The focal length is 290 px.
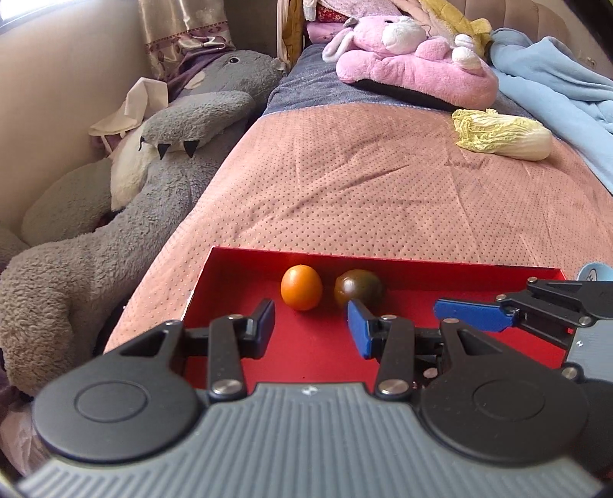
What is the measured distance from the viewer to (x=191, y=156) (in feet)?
2.119

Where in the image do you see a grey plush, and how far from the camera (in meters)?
(153, 183), 0.631 meters

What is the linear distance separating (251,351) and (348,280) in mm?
104

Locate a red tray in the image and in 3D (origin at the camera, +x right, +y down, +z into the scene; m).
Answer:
(383, 263), at (0.055, 0.021, 0.211)

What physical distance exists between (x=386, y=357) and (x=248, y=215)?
0.229 m

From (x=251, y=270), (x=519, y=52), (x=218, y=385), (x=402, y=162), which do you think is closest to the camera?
(x=218, y=385)

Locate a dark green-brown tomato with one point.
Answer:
[358,288]

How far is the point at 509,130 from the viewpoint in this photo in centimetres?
37.0

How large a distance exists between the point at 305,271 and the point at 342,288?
2.9cm

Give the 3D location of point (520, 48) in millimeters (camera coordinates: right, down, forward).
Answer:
(753, -673, 642)

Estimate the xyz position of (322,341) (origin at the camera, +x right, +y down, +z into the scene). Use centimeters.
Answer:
(0.8, 7.6, 19.3)

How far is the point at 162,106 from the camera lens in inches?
34.72

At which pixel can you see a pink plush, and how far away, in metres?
(413, 65), 0.464 metres

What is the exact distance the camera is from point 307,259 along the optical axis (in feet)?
0.701

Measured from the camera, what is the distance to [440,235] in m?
0.273

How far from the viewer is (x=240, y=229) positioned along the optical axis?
0.890 ft

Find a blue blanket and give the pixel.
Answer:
(567, 76)

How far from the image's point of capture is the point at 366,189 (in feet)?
1.030

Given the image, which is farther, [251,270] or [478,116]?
[478,116]

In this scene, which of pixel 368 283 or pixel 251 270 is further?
pixel 251 270

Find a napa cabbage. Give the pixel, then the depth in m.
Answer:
[505, 138], 0.374 m

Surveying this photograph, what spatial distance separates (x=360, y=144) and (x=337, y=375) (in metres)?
0.298

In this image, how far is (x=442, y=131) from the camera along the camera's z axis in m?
0.431
